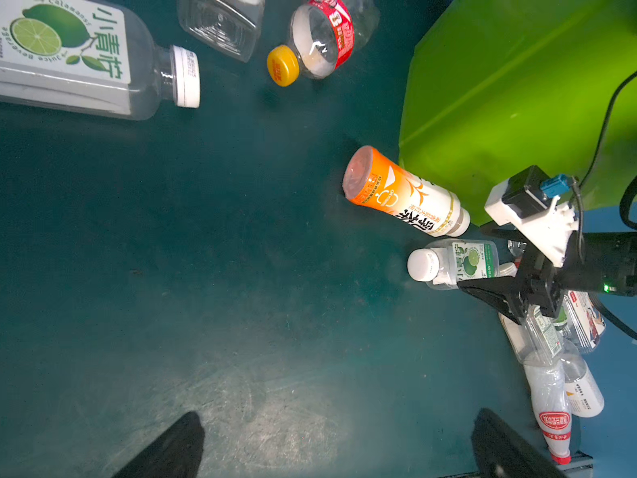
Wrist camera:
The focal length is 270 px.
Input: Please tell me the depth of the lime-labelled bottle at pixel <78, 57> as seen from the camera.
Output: Looks like 7.1 inches.
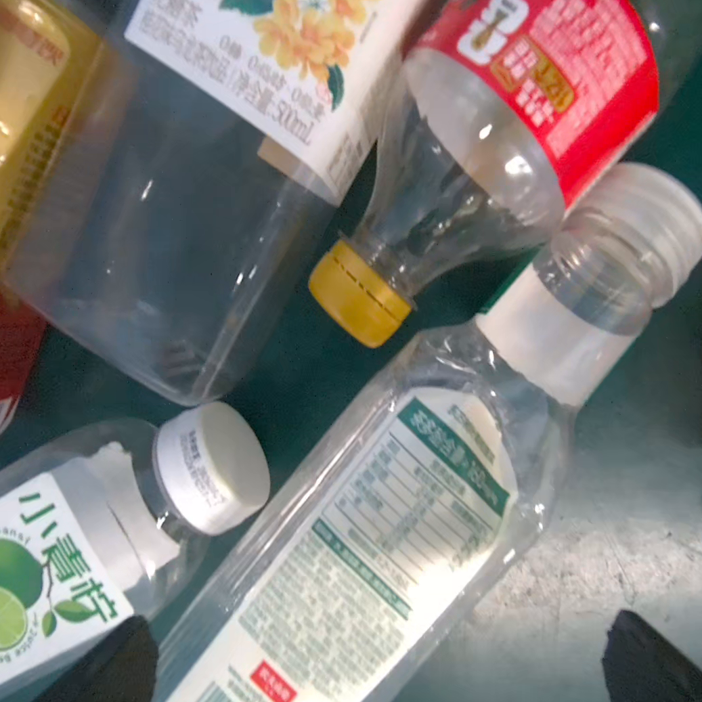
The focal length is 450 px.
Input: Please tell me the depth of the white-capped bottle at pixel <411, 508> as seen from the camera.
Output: Looks like 4.7 inches.
